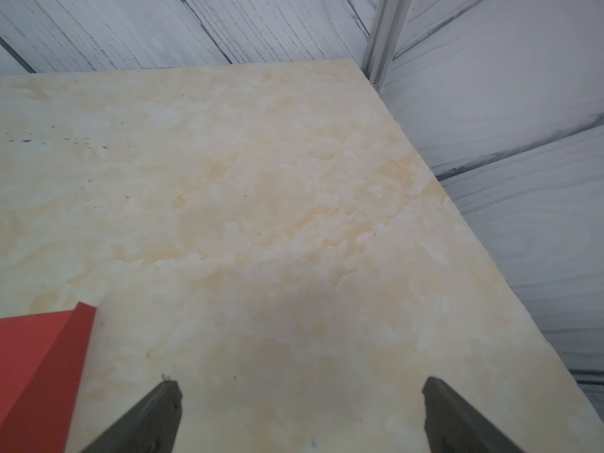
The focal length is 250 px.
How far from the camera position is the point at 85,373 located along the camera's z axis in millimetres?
150

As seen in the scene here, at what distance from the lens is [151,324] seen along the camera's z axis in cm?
16.8

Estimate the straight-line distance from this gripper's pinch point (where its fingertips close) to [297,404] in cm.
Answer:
7.8

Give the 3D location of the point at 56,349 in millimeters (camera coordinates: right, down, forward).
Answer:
(-138, 64, 139)

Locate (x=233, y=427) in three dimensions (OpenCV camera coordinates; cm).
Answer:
(-4.0, 11.0, 14.4)

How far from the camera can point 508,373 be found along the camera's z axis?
0.590 ft

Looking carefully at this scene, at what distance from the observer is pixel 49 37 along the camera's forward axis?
29.0cm

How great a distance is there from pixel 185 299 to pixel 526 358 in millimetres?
259

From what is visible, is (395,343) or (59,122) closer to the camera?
(395,343)

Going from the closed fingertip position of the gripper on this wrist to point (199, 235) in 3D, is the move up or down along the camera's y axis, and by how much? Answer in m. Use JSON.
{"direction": "up", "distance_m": 0.048}

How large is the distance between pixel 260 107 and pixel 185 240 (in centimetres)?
18.0

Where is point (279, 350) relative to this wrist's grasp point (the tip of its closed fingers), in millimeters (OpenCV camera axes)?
(-17, 23, 76)

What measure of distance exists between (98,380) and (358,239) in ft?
0.668

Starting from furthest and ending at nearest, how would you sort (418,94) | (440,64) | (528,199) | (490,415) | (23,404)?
(418,94) → (440,64) → (528,199) → (490,415) → (23,404)

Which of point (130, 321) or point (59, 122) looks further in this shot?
point (59, 122)

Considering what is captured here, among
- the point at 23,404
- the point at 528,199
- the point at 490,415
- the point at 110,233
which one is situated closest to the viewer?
the point at 23,404

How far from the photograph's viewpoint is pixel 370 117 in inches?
12.82

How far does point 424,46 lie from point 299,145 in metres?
0.212

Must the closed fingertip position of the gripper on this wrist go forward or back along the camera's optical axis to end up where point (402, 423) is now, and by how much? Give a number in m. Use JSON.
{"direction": "forward", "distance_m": 0.062}

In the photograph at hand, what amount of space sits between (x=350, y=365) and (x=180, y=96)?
1.035ft

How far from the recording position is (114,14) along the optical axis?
0.292 m

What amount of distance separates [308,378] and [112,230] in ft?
0.599

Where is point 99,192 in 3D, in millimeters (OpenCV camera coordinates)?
(-173, -27, 219)

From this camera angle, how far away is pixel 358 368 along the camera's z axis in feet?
0.554

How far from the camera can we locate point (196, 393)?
0.150 meters

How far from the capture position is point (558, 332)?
0.223 metres
